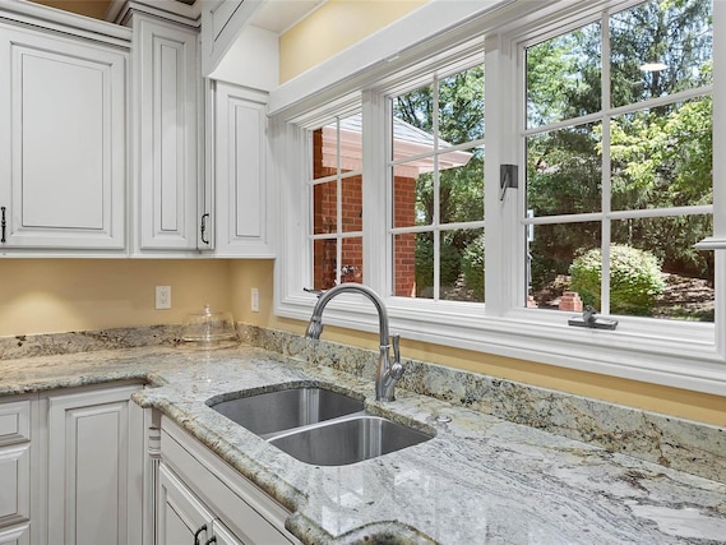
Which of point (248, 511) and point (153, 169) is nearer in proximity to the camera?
point (248, 511)

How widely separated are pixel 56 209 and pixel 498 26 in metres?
1.84

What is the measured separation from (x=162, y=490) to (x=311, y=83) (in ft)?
5.53

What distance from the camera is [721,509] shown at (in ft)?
2.96

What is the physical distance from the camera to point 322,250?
2.46 metres

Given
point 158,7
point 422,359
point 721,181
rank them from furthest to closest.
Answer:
1. point 158,7
2. point 422,359
3. point 721,181

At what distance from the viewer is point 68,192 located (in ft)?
6.90

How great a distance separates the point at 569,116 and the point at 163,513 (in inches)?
69.4

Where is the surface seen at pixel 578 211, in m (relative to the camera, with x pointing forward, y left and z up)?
(1.39, -0.60, 0.17)

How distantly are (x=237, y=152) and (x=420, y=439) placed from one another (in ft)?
5.39

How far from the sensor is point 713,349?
106 centimetres

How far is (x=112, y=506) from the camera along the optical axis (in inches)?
78.4

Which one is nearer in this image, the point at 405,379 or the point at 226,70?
the point at 405,379

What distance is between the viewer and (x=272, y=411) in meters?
1.83

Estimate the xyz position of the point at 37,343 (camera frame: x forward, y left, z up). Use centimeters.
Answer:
(231, 151, -33)

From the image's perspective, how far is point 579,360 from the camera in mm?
1253

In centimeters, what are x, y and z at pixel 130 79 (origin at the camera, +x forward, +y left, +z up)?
(224, 105, 87)

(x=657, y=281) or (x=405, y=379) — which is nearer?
(x=657, y=281)

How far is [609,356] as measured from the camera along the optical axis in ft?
3.95

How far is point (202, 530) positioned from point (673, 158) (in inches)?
60.0

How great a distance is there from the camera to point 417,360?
170 centimetres

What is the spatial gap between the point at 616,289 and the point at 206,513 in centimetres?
125

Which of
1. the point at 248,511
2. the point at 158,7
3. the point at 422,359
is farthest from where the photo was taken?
the point at 158,7
